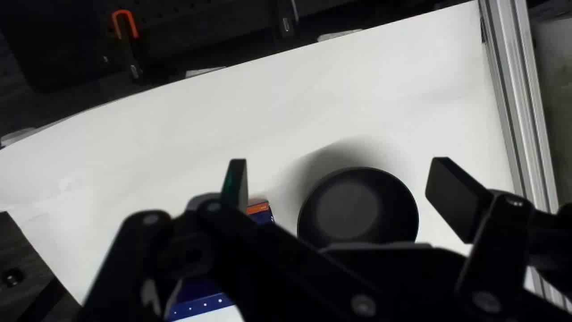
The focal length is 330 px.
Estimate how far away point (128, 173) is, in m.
0.486
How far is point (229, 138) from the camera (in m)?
0.479
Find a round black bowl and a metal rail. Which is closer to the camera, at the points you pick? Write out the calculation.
Round black bowl: pixel (357, 206), depth: about 49.9 cm
Metal rail: pixel (518, 90), depth: about 44.2 cm
Compare the depths: 44.2 < 49.9
Closer to the camera: metal rail
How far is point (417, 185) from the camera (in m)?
0.499
